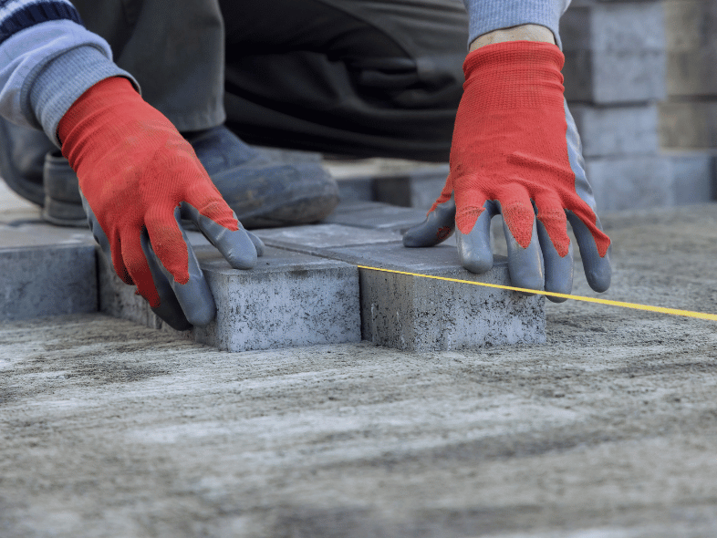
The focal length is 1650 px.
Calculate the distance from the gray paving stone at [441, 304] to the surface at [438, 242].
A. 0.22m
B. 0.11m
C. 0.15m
C
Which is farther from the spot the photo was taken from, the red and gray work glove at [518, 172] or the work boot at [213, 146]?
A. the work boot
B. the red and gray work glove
A
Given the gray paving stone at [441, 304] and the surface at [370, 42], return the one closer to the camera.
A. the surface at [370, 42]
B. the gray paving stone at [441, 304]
B
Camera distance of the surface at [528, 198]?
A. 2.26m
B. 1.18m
B
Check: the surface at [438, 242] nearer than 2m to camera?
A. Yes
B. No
A
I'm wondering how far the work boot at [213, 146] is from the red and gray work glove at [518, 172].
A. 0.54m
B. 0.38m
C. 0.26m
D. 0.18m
B
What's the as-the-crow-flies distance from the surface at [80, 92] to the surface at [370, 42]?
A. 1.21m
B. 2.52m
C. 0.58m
C
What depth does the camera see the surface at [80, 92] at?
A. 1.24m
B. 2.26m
A
